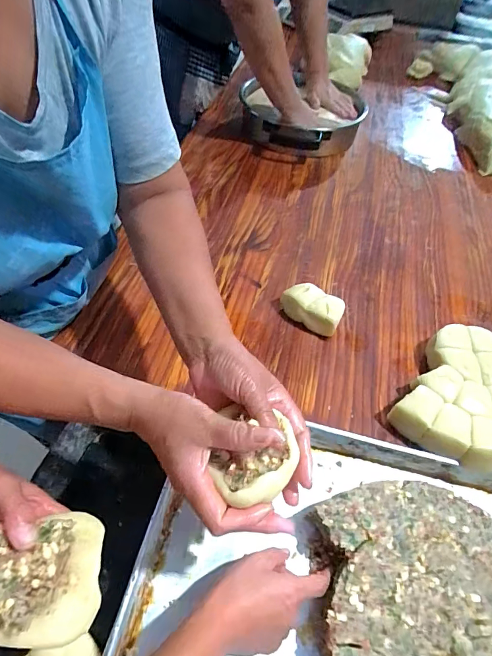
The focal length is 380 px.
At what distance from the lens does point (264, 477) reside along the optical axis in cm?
30.5

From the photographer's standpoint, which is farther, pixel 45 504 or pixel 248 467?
pixel 45 504

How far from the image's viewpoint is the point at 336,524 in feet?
1.411

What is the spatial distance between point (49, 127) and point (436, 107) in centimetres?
130.7

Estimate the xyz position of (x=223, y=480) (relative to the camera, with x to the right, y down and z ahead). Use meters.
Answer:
(-0.018, 0.125, 0.312)

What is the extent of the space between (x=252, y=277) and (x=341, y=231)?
23.4cm

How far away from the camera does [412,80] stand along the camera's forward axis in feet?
4.508

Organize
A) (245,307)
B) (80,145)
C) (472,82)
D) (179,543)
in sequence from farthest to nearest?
(472,82)
(245,307)
(179,543)
(80,145)

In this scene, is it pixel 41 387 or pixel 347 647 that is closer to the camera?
pixel 41 387

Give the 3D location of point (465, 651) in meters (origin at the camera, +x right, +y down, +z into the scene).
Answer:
(0.214, 0.316, 0.371)

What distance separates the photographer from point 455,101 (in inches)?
46.60

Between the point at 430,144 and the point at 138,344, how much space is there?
3.163 feet

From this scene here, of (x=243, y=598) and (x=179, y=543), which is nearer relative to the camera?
(x=243, y=598)

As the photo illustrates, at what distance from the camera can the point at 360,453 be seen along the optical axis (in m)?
0.516

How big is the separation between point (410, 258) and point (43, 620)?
0.767 metres

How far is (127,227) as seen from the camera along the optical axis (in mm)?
443

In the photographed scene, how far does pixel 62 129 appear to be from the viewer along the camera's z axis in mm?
334

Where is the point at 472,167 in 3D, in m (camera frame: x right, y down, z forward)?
(0.602, -0.425, 1.008)

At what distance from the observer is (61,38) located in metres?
0.304

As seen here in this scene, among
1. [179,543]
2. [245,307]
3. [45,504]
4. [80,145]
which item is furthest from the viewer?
[245,307]

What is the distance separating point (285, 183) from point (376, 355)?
47.1 cm

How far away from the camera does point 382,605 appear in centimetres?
38.8

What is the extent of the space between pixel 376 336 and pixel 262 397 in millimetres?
359
